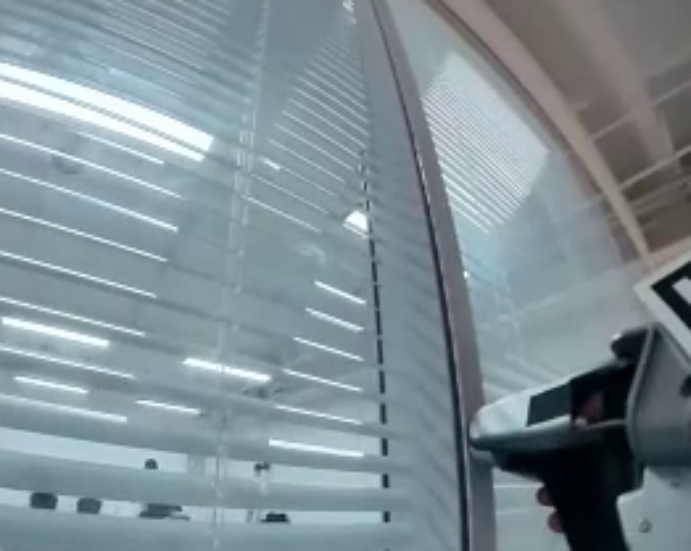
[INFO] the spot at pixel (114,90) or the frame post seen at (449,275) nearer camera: the spot at pixel (114,90)
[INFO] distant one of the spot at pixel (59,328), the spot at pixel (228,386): the spot at pixel (228,386)
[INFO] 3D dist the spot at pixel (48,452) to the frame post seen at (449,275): 29.7 centimeters
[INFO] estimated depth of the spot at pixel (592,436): 17.3 centimeters
